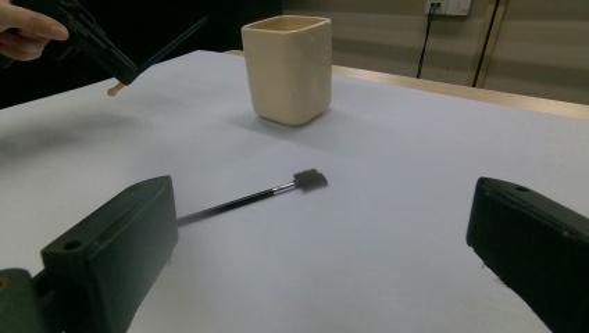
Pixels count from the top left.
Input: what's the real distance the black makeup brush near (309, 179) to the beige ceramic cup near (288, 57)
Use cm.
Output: 13.0
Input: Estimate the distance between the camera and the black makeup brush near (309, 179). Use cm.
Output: 27.8
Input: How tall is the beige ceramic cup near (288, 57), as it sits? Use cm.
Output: 11.0
